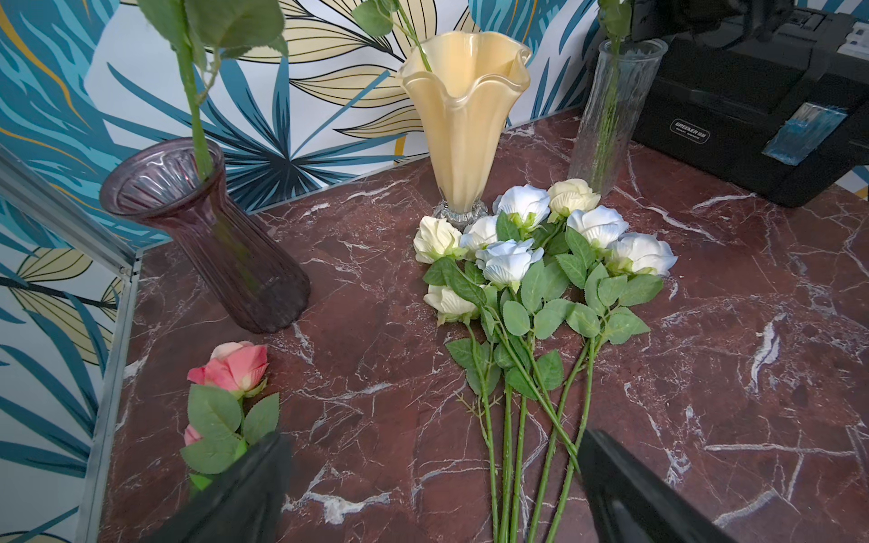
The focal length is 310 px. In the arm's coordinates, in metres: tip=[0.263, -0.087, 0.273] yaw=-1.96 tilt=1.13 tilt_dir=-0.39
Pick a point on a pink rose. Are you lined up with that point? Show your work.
Pink rose: pixel (236, 367)
Going straight down, the gripper lands at: (439, 497)
Error right in the picture ≈ -0.225 m
Error up in the picture ≈ 0.110 m
Picture right, in the arm's axes = (cos(yaw), sin(yaw)) = (cos(-1.96), sin(-1.96)) = (-0.379, -0.925)
Picture up, in the arm's axes = (-sin(yaw), cos(yaw)) = (0.925, -0.379)
Move = error right · picture right + error up · picture up = -0.225 · (-0.379, -0.925) + 0.110 · (0.925, -0.379) = (0.187, 0.166) m
New position = tip + move = (0.263, -0.087) + (0.187, 0.166) = (0.450, 0.079) m
Distance to move = √(0.187² + 0.166²) = 0.250 m
Lined up (within 0.02 m)? 0.250 ≥ 0.02, so no
